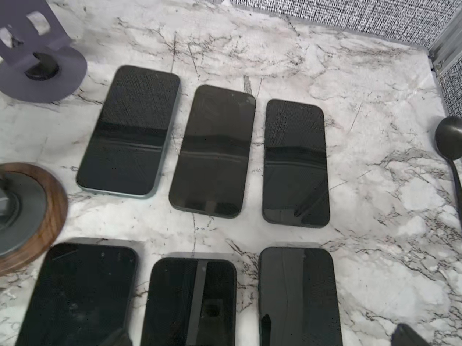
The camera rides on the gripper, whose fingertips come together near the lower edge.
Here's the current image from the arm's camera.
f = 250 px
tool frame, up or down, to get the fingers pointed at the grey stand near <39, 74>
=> up
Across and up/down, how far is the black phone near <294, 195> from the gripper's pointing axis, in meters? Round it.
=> 0.04 m to the right and 0.02 m down
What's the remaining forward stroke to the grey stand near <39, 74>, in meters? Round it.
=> 0.23 m
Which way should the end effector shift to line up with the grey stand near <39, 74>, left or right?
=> left
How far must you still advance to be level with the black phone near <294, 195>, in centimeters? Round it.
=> 17 cm
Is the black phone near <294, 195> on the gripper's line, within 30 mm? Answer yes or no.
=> no
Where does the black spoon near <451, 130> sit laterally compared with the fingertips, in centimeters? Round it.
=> 25 cm to the right
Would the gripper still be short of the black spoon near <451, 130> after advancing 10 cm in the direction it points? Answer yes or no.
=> yes
